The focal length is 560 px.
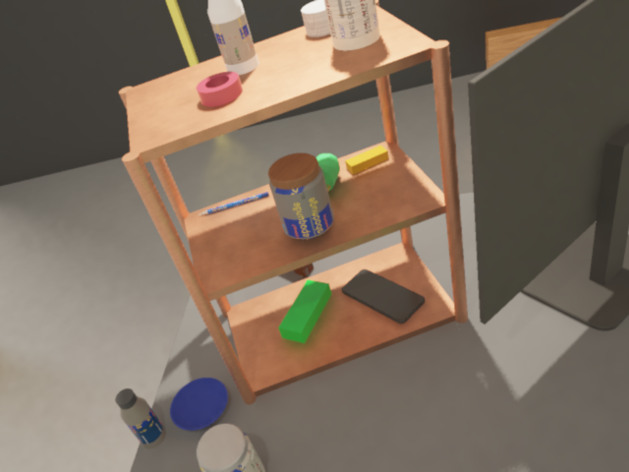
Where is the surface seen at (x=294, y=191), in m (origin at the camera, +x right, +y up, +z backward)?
(-0.028, 0.061, -0.771)

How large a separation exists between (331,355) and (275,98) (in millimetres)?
475

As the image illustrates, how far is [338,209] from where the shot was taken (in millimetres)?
868

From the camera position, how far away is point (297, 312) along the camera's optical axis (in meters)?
1.01

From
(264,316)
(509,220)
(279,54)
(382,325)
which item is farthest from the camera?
(264,316)

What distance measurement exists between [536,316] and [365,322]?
0.28 meters

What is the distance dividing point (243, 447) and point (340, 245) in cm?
31.0

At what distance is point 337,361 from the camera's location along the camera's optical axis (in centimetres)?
95.0

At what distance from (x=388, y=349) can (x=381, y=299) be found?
0.323 ft

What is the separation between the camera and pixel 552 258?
33.46 inches

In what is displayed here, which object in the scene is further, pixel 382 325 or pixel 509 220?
pixel 382 325

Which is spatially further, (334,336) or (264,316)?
(264,316)

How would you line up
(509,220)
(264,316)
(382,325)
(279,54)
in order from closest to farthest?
(509,220), (279,54), (382,325), (264,316)

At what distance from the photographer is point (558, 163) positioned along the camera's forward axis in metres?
0.75

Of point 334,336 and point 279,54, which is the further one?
point 334,336

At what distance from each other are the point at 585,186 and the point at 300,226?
408 mm

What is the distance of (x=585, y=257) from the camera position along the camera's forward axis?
3.328ft

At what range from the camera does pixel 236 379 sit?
0.89 m

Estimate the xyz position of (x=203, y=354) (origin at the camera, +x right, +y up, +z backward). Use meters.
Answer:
(-0.207, -0.222, -1.039)

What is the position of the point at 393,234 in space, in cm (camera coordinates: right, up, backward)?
(16.4, 0.3, -118.3)

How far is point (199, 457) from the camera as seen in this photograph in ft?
2.50

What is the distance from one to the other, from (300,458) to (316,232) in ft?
1.12

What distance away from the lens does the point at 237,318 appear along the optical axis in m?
1.07
